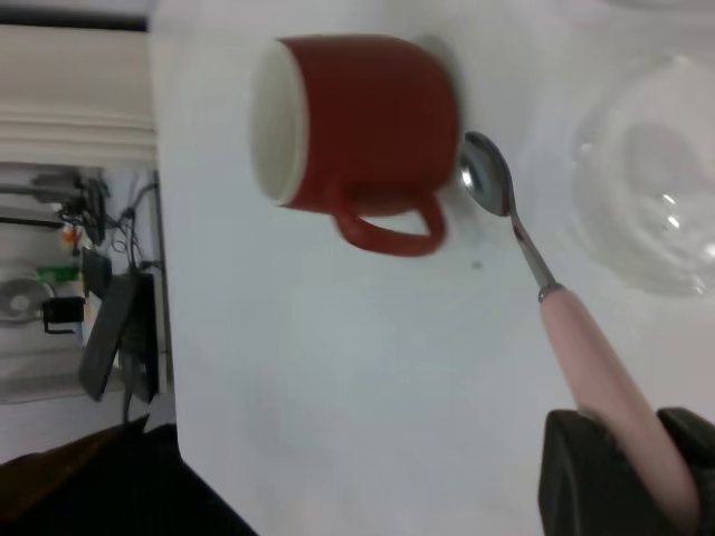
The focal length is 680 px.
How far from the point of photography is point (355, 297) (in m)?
0.468

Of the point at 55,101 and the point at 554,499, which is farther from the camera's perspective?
the point at 55,101

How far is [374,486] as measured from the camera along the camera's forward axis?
465 mm

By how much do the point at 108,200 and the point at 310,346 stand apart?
4.544 ft

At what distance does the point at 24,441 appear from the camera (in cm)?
268.2

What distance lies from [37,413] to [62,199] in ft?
3.407

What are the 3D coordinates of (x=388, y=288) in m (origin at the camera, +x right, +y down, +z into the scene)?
(0.023, 0.009, 0.430)

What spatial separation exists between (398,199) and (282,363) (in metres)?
0.291

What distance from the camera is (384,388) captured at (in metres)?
0.444

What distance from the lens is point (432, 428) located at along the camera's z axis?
1.305ft

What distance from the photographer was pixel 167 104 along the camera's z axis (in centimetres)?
87.0

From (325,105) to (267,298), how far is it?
1.086 feet

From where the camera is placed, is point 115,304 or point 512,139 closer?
point 512,139

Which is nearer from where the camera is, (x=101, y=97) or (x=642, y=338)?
(x=642, y=338)

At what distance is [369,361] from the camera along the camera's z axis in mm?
459

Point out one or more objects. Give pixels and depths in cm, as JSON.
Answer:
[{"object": "lid", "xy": [654, 213], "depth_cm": 25.6}, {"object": "spoon", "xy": [559, 324], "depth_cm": 13.7}]

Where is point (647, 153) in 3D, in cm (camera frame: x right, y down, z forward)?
(11.0, -4.5, 25.6)

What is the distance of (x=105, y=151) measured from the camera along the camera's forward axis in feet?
3.090
